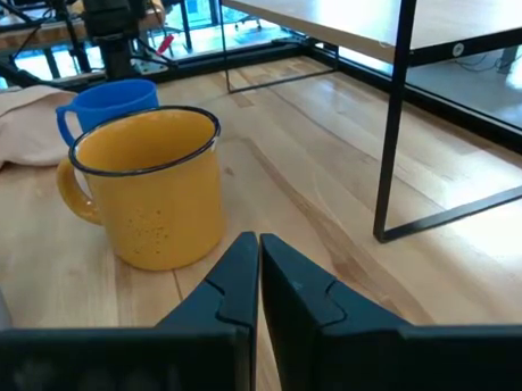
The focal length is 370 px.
[request] Is the handle at <77, 201> to the right of the yellow-orange mug at <166, 164> or to the left of it, in the image?
[reply] left
[request] is the blue mug at <117, 96> down or up from the handle at <77, 201> in the frame
[reply] up
[request] What displacement of the blue mug at <117, 96>, in camera-frame left/right, up/down and forward/back, would make it coincide with the yellow-orange mug at <166, 164>? (Unit: inches) Use signs: + is left and down and forward.
[reply] [-3.1, +3.3, -6.1]
